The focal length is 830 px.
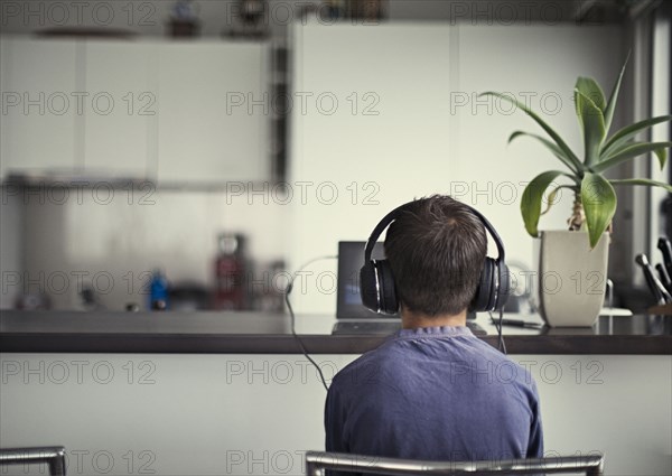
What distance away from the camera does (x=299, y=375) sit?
1848mm

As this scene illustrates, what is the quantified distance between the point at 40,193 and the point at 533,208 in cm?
334

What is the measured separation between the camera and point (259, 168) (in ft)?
13.7

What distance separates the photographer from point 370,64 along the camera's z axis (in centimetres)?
383

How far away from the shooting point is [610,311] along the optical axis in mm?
2277

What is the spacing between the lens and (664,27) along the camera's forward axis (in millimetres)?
3660

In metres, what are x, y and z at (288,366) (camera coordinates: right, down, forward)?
(-0.11, 0.29, 1.85)

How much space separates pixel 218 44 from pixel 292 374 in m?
2.69

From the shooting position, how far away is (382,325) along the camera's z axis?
1949mm

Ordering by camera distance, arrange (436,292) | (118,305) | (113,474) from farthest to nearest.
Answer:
(118,305) > (113,474) > (436,292)

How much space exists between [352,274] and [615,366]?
64cm

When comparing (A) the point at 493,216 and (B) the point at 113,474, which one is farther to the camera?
(A) the point at 493,216

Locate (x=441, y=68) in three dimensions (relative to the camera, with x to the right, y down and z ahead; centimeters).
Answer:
(49, -78, 383)

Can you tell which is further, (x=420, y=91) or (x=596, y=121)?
(x=420, y=91)

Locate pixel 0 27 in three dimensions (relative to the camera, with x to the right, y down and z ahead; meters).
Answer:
(-1.82, -1.14, 4.53)

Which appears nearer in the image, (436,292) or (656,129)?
(436,292)

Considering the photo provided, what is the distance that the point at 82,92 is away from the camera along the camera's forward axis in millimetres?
4172

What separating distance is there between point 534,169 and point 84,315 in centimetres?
231

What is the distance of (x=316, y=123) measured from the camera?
3.83 m

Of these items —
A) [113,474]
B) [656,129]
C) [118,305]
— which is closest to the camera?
[113,474]

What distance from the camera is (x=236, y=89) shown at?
417 cm

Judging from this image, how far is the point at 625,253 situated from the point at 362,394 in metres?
3.04

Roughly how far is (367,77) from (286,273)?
3.57ft
